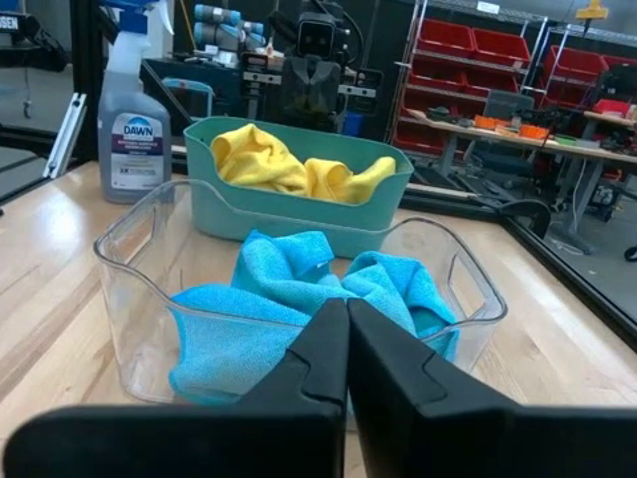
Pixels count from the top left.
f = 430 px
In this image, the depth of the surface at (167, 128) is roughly 0.561 metres.
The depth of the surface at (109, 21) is 0.557 metres.
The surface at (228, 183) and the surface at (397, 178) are 0.188 metres apart.
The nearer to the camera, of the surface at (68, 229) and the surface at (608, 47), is the surface at (68, 229).
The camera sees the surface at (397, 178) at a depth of 0.486 metres.
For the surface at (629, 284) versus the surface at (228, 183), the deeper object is the surface at (629, 284).
